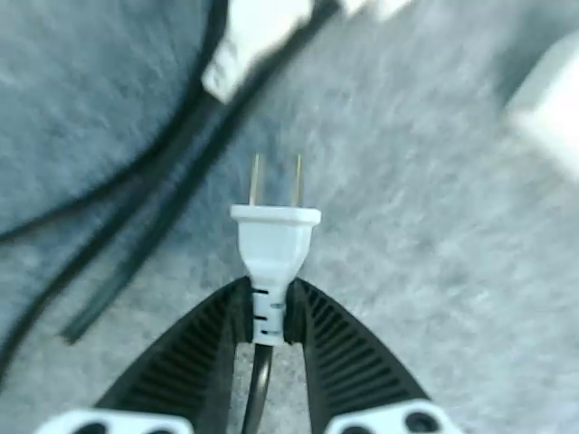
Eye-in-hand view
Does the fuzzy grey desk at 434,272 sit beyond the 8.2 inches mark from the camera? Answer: Nope.
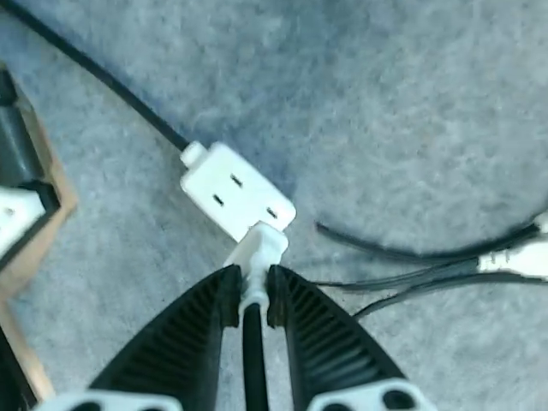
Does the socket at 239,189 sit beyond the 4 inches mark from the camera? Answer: Yep.
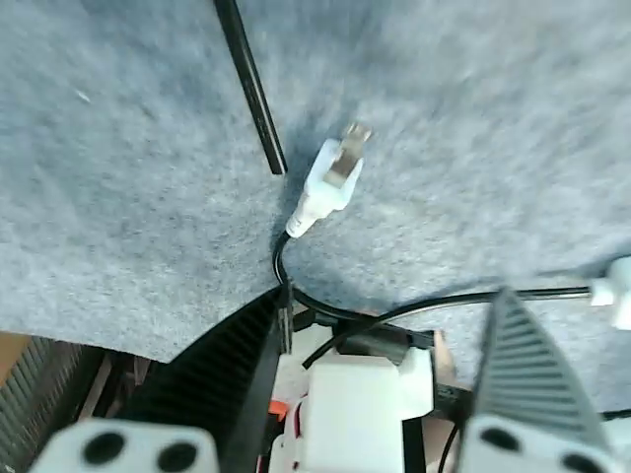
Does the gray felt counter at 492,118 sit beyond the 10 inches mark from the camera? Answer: Nope.
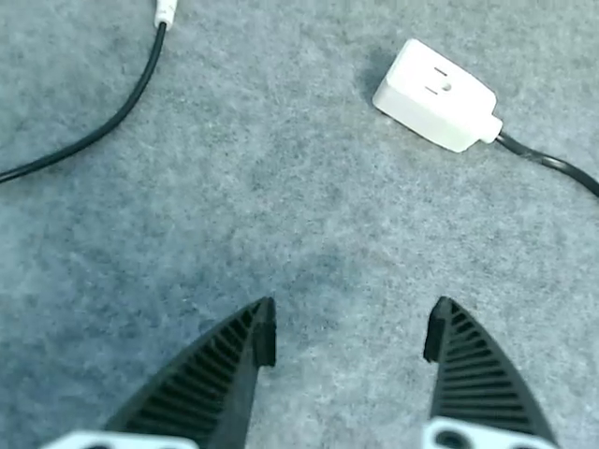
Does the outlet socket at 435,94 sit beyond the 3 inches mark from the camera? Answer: Yep.
